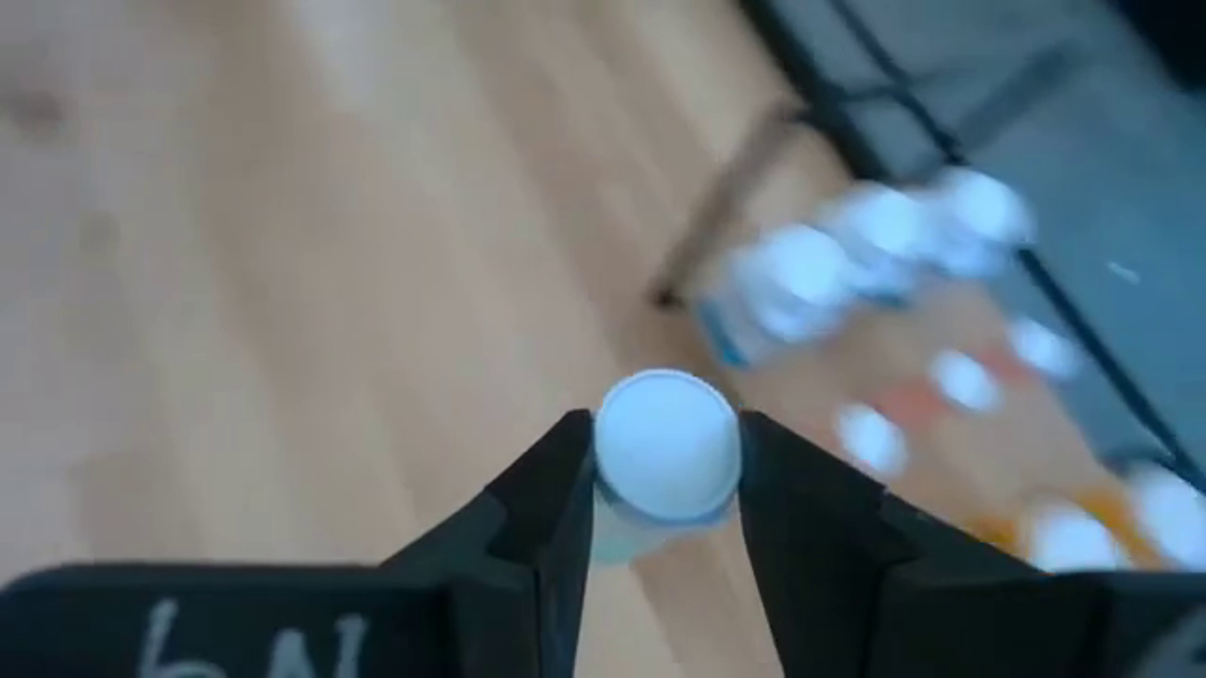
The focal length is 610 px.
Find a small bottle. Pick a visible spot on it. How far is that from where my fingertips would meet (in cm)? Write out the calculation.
Where the fingertips would meet: at (659, 438), depth: about 10.9 cm
Small bottle: at (664, 449), depth: about 10.0 cm
Forward = object depth - fingertip depth = 10.0 - 10.9 = -0.9 cm
Right of the fingertips: about 0.0 cm
Down from the fingertips: about 0.0 cm
Total distance = sqrt(forward^2 + right^2 + down^2) = sqrt((-0.9)^2 + 0.0^2 + 0.0^2) = 0.9 cm
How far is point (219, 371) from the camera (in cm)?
33.0
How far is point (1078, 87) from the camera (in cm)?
199.3
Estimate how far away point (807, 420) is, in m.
0.342
